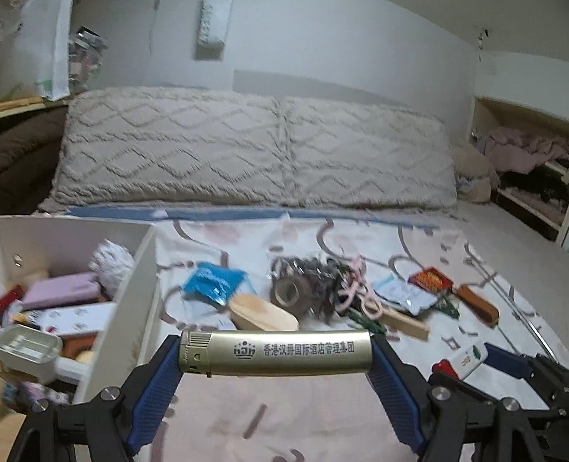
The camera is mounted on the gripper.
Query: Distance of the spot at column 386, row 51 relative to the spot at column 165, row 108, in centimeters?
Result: 109.9 centimeters
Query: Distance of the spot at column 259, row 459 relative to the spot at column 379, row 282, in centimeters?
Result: 30.5 centimeters
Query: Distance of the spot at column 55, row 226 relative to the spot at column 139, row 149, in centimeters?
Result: 41.2 centimeters
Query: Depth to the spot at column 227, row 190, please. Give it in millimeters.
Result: 645 millimeters
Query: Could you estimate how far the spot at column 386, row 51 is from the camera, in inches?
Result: 42.0 inches
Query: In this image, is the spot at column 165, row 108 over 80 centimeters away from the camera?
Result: No
